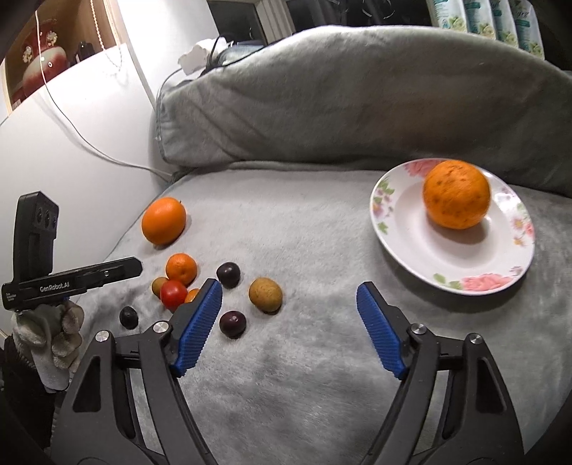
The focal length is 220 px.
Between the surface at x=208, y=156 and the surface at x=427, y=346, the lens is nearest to the surface at x=427, y=346.
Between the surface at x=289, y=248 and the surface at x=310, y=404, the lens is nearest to the surface at x=310, y=404.
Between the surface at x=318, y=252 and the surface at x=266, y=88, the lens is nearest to the surface at x=318, y=252.
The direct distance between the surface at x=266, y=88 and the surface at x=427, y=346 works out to 31cm.
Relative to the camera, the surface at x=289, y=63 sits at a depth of 22cm.
